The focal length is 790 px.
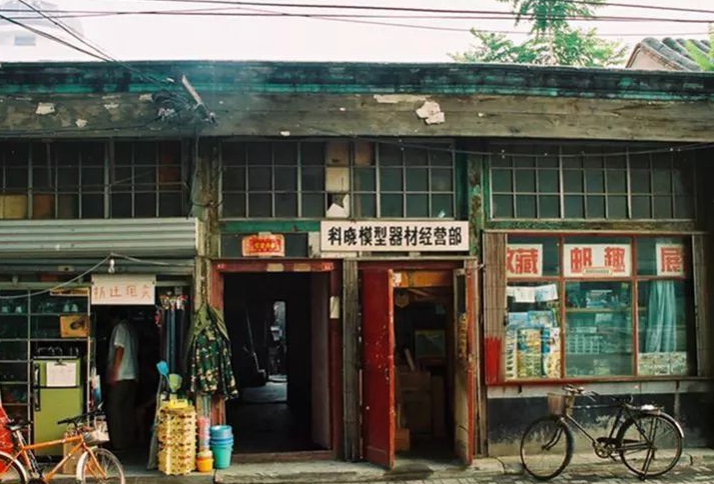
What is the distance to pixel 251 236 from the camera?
10233mm

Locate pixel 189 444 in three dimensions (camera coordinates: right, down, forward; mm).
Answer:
(-2052, 2473, 9498)

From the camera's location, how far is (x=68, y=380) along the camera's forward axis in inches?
399

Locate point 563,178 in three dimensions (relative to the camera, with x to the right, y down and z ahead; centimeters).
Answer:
(288, -88, 1107)

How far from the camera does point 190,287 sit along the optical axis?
1014 centimetres

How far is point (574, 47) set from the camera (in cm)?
2653

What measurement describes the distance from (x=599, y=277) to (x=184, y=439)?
19.7 feet

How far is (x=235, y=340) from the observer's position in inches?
679

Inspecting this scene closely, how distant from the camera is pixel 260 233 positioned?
1025cm

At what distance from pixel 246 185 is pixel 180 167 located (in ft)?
2.94

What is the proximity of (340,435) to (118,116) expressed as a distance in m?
4.98

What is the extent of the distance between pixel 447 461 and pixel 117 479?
4.24 meters

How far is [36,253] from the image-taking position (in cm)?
973

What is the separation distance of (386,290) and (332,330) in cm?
111

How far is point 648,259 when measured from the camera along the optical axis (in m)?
11.2

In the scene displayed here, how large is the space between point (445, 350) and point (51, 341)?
5.61 metres

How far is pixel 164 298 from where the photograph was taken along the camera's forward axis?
1012 cm

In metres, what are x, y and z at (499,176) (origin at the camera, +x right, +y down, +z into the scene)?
(1.96, -0.90, 10.88)
